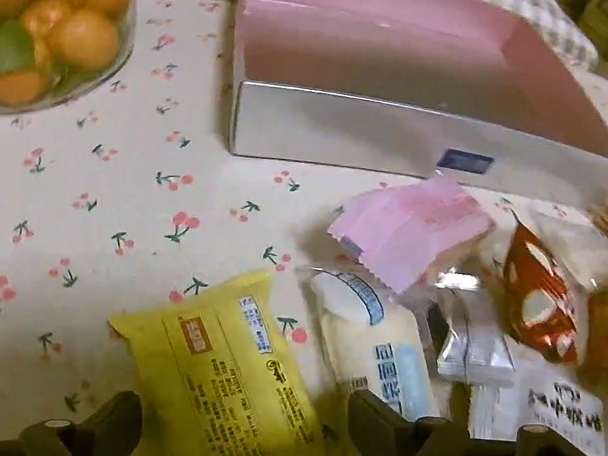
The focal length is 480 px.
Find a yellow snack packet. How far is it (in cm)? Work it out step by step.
Position in the image: (217, 372)
Opposite edges: (159, 420), (299, 374)
Size in the image = sqrt((299 - 159)^2 + (420 - 374)^2) = 147 px
Actual size ≈ 5.0 cm
Depth = focal length * actual size / size in the image = 480 * 5.0 / 147 = 16.3 cm
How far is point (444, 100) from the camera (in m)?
0.290
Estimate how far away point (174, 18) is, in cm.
30.2
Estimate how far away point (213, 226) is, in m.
0.213
